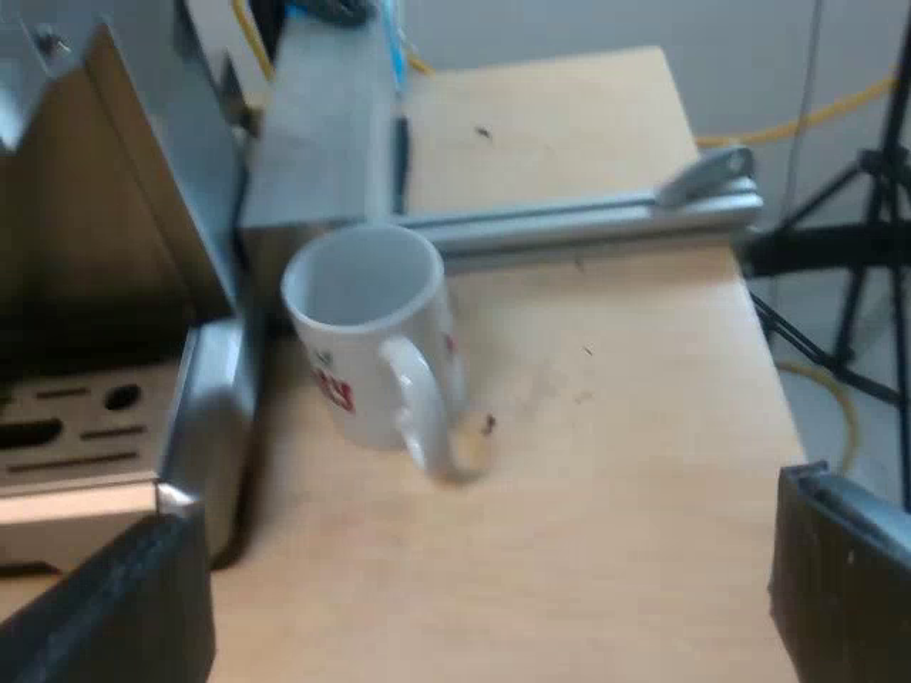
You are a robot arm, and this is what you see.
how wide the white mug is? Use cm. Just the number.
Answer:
7.7
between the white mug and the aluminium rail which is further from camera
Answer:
aluminium rail
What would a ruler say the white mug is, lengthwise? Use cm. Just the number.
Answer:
12.3
